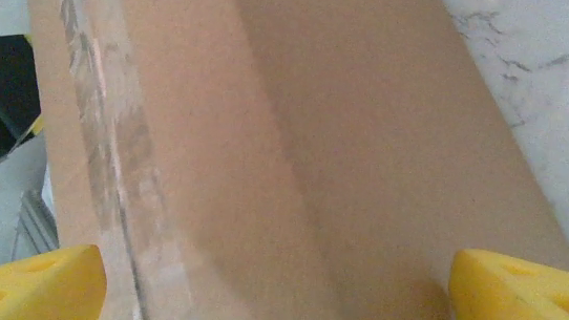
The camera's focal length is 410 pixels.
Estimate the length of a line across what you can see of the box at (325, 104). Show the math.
Real size ≈ 20.5 cm
Endpoints: (42, 107), (493, 103)
Size in the image = sqrt((493 - 42)^2 + (107 - 103)^2) = 451 px
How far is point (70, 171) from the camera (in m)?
0.147
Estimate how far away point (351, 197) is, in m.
0.094
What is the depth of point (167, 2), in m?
0.106
